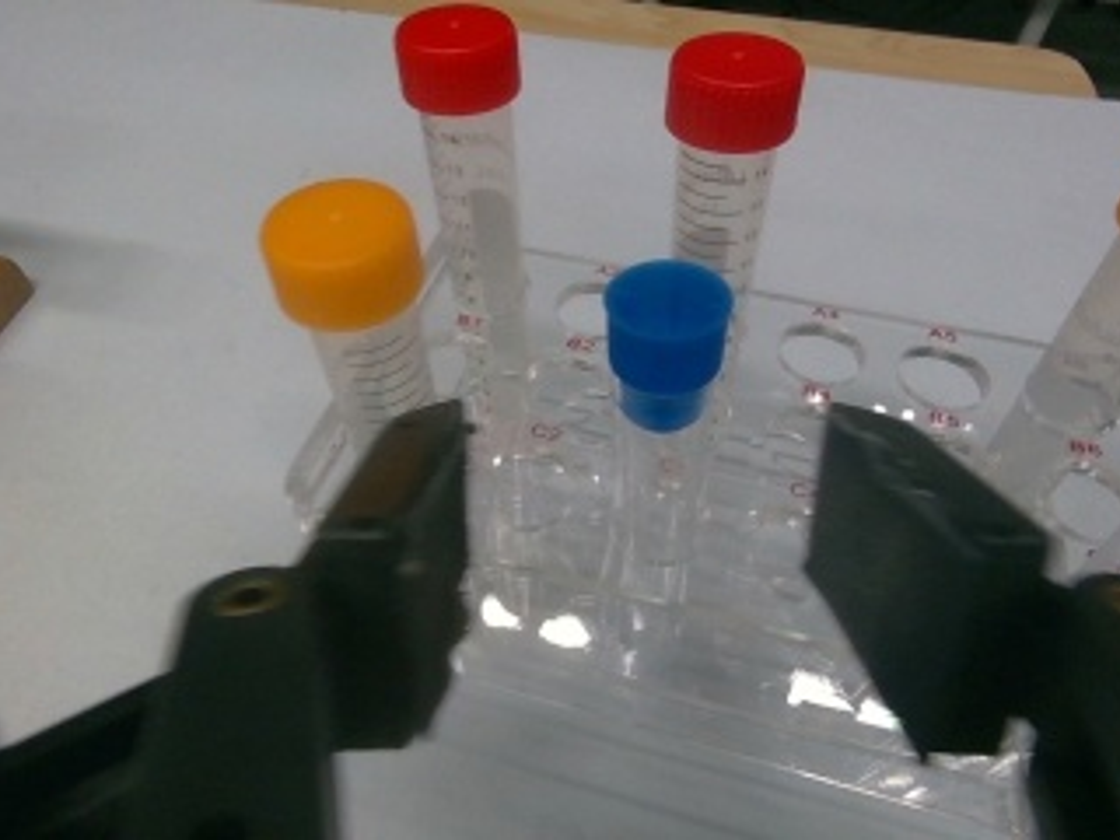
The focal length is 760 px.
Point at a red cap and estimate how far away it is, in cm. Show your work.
Position in the image: (733, 68)
Endpoints: (668, 86), (801, 99)
Size in pixels = √((801 − 668)² + (99 − 86)²) = 134 px
Actual size ≈ 2.0 cm
Distance = focal length × actual size / size in pixels = 760 × 2.0 / 134 = 11.3 cm
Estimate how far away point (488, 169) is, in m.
0.139
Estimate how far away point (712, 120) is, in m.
0.115
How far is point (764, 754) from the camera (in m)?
0.173
